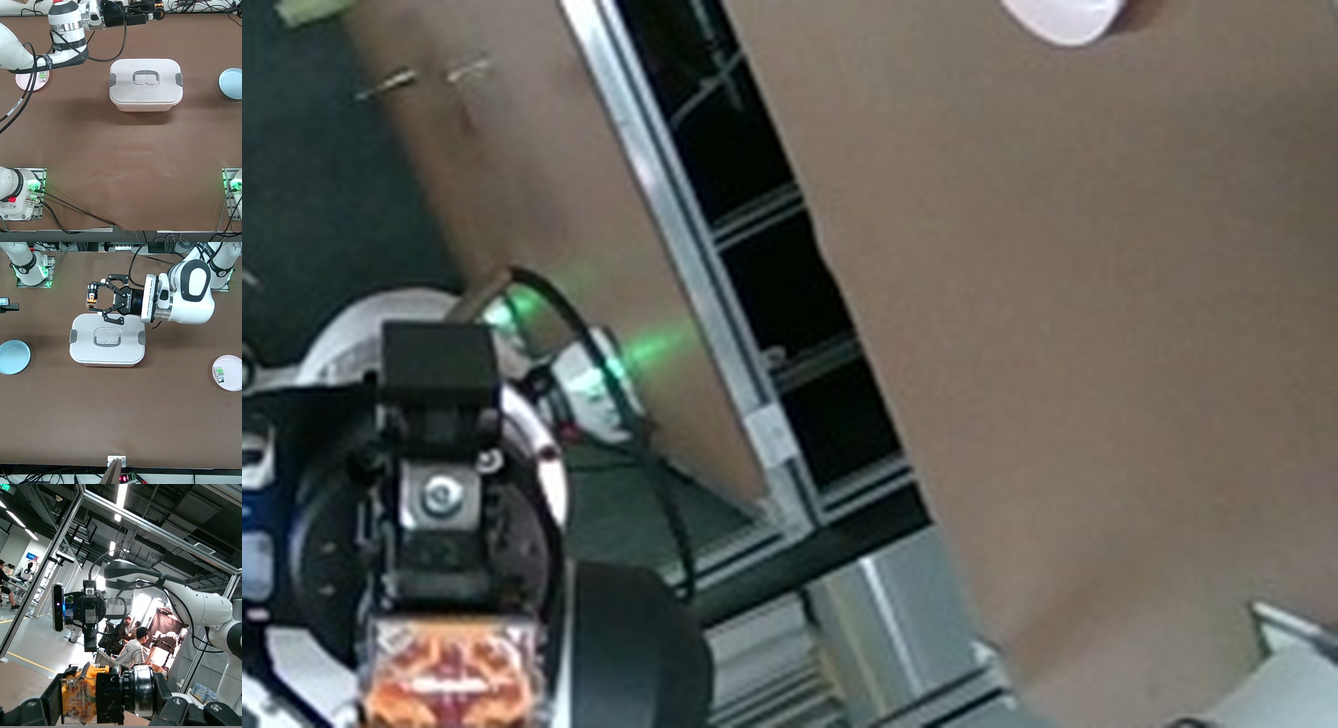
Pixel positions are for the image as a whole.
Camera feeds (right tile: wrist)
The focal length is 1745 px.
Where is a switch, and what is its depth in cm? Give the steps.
Location: (459, 676)
Edge pixels: (365, 678), (545, 678)
Size in pixels = 545 - 365 = 180 px
True size ≈ 5.1 cm
Distance from the camera = focal length * true size / size in pixels = 1745 * 5.1 / 180 = 49.4 cm
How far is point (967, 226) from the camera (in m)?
1.328
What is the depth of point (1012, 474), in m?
1.484
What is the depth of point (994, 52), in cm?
115.0
